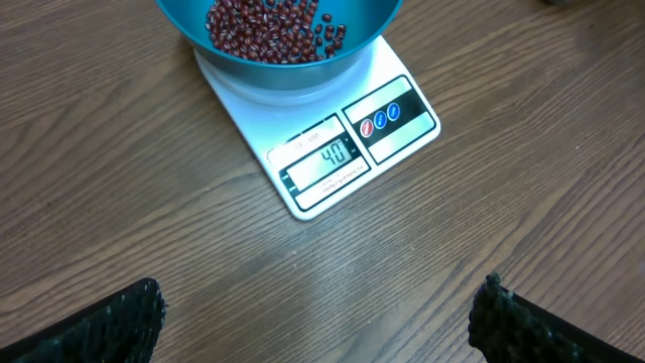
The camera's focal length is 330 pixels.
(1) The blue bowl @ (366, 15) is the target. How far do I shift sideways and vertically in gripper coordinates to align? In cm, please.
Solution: 3.3 right and 7.7 up
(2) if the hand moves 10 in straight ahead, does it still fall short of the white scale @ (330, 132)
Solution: no
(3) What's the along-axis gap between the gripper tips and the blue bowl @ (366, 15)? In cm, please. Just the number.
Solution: 21.8
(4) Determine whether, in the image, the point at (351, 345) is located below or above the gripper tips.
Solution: below
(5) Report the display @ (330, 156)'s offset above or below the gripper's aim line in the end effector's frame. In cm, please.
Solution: 2.6 down
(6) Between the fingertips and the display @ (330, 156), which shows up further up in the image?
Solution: the display @ (330, 156)
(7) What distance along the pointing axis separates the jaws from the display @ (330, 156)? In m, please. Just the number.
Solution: 0.177
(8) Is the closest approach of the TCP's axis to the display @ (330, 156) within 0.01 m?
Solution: no
